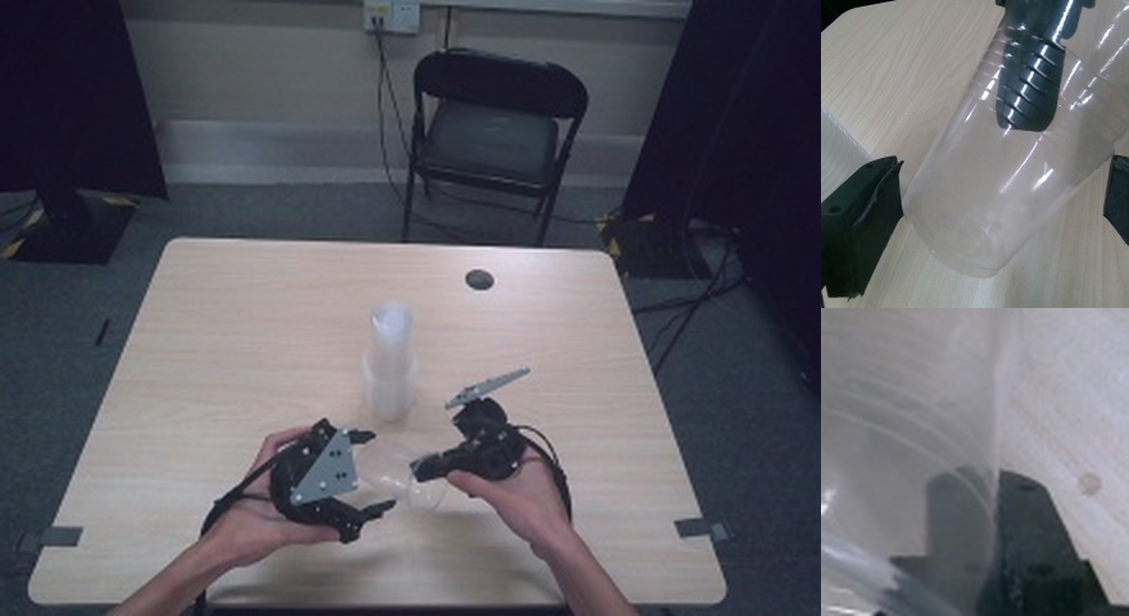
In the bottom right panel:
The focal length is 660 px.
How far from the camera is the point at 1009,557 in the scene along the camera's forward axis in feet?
0.283

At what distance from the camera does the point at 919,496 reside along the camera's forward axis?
3.43 inches

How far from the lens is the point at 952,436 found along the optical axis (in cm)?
10.3

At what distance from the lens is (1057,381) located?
197mm

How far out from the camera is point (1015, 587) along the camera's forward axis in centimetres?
8.2

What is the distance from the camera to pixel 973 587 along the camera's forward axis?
8.2 cm

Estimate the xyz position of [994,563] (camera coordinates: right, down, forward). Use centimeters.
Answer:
(0.2, 1.3, 8.7)

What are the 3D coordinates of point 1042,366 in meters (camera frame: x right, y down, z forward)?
(0.020, -0.028, 0.201)

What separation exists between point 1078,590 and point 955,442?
33 mm

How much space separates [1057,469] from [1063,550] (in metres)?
0.102

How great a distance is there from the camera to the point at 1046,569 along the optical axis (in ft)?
0.271

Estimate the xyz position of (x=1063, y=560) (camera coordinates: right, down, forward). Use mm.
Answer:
(11, 13, 84)

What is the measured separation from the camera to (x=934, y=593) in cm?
7.3

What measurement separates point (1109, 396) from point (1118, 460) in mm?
20

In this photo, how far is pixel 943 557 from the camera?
0.268 feet
